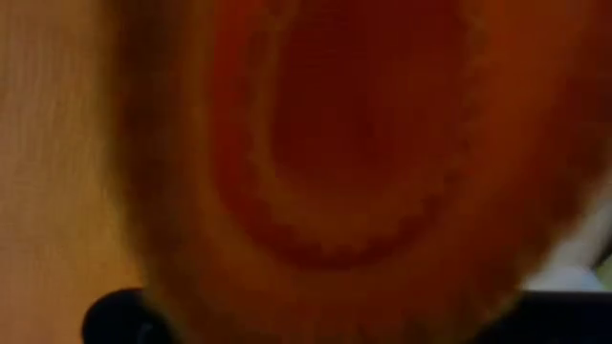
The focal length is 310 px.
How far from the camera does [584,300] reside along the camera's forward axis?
3.5 centimetres

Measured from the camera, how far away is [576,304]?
35 millimetres
